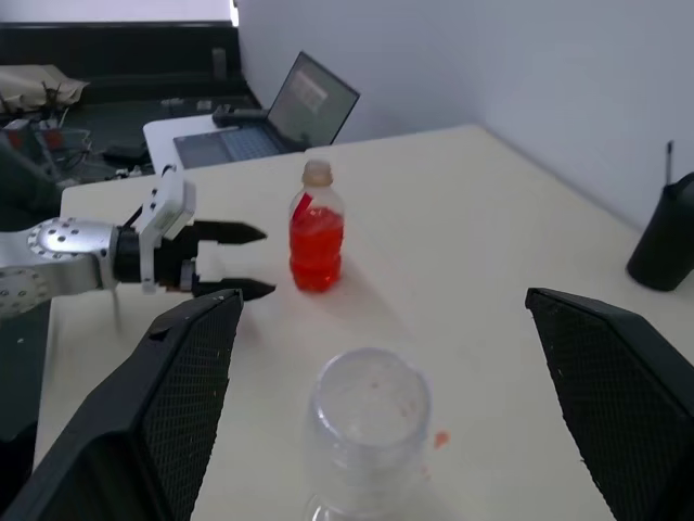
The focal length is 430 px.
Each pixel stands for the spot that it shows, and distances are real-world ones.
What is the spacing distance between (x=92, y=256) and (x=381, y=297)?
11.84 inches

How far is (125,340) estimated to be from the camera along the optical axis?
0.427m

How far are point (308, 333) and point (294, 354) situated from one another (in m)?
0.031

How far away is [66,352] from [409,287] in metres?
0.372

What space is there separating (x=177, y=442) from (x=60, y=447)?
16 mm

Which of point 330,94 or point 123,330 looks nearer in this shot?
point 123,330

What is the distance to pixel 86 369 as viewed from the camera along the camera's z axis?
1.318 ft

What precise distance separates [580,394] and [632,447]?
0.015 metres

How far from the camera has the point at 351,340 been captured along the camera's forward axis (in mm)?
456

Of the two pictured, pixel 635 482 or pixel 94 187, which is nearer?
pixel 635 482

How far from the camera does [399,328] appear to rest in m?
0.474

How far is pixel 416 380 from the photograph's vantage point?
9.15 inches

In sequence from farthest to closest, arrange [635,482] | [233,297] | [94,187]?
[94,187] > [233,297] > [635,482]

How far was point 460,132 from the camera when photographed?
2.866ft

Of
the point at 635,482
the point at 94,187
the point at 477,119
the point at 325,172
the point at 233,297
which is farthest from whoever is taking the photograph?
the point at 477,119

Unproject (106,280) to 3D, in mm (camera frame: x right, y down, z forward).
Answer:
(-213, 19, 388)

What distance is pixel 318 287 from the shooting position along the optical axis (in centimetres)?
50.2

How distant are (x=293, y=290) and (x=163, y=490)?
44.2cm

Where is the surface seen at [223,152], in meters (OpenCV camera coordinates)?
(-0.278, -0.257, 1.022)

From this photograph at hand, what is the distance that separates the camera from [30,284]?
35.3 cm

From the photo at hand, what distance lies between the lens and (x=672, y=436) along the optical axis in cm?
6.1

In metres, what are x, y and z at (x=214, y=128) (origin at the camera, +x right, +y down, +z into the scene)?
(-0.325, -0.339, 1.101)

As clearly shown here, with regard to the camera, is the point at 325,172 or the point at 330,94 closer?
the point at 325,172
